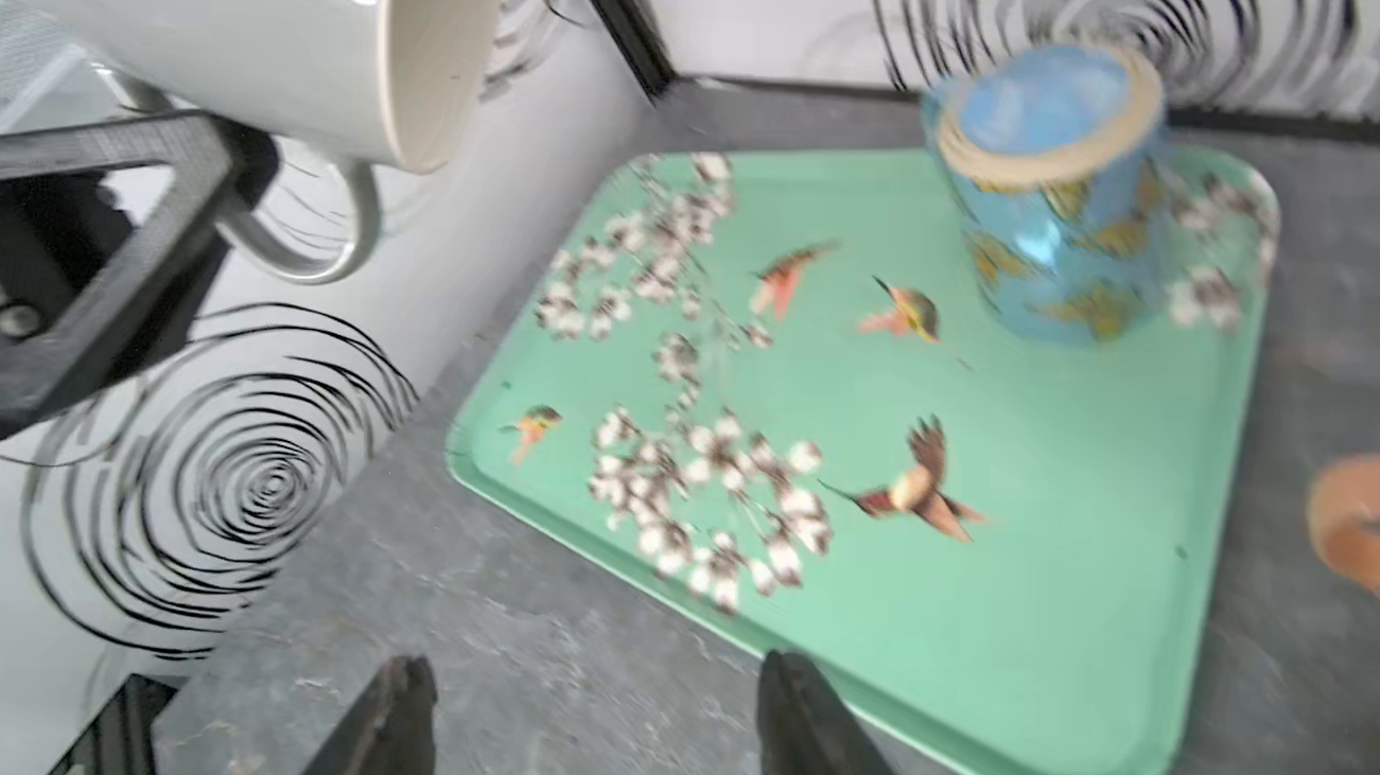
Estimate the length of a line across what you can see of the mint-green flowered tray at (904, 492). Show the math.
True size ≈ 44.8 cm
Edges: (496, 356), (1226, 500)
Apparent size = sqrt((1226 - 496)^2 + (500 - 356)^2) = 744 px
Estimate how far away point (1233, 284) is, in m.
0.331
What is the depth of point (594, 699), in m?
0.384
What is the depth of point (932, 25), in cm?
52.0
